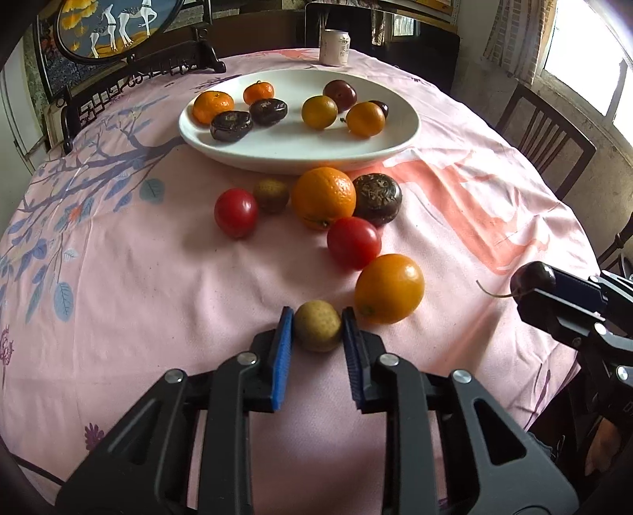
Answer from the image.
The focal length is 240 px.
Query: which is deeper the drink can @ (335, 48) or the tan fruit @ (271, 194)
1. the tan fruit
2. the drink can
Result: 2.
Query: Please tell me whether the white oval plate @ (277, 149) or the orange @ (390, 287) is farther from the camera.
1. the orange
2. the white oval plate
Result: 2.
Query: How far is the small tan-yellow fruit @ (317, 326) from where the picture was taken?
1. 0.02 metres
2. 0.23 metres
3. 0.05 metres
4. 0.11 metres
Result: 4.
Query: Determine whether the surface at (151, 269) is positioned at a distance of less than 0.2 metres from the camera.
1. Yes
2. No
Result: 1.
Query: Compared to the dark brown fruit @ (377, 199), how much farther from the lens is the surface at (232, 129)?
1. 0.04 metres
2. 0.08 metres
Result: 1.
